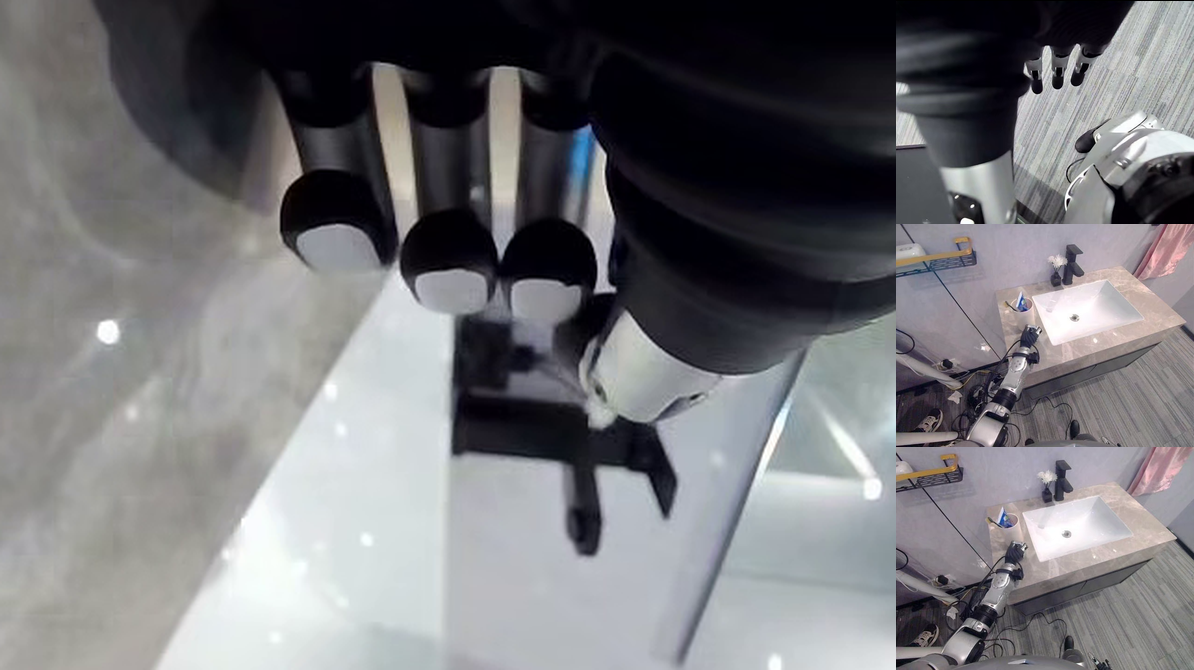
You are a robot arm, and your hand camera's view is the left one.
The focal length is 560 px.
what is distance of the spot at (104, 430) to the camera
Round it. 10 centimeters
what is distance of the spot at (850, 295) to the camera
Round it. 6 centimeters
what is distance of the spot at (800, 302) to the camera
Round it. 6 centimeters
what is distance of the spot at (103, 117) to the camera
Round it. 8 centimeters
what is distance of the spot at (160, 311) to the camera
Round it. 10 centimeters
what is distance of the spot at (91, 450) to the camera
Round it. 10 centimeters
